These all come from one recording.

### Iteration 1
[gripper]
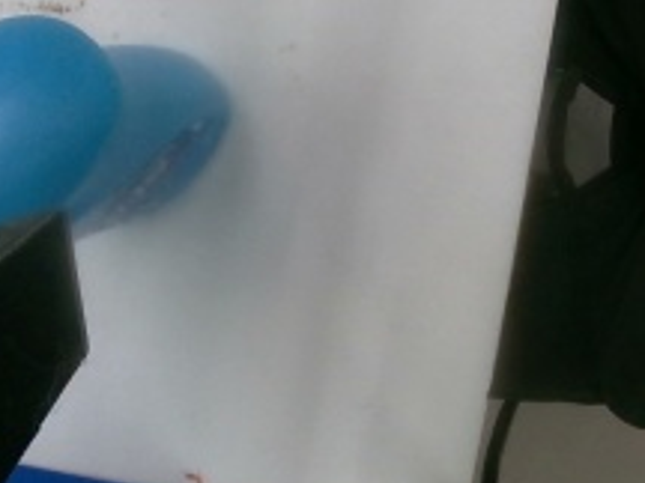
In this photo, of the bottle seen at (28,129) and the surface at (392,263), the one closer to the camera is the bottle seen at (28,129).

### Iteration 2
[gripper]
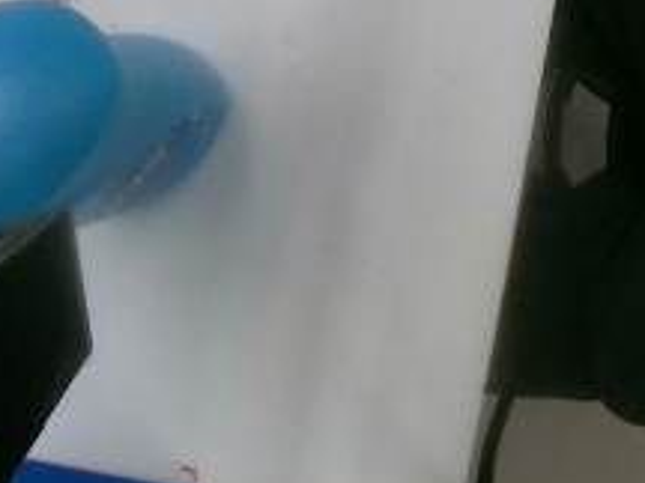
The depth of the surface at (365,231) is 323 mm.
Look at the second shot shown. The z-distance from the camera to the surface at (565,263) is 445 mm.
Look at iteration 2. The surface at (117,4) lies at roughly 309 mm from the camera.
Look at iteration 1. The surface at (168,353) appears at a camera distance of 342 mm.
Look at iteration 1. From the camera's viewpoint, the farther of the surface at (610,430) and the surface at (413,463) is the surface at (610,430).
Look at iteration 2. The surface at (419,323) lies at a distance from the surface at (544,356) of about 169 mm.
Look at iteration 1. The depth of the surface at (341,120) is 313 mm.
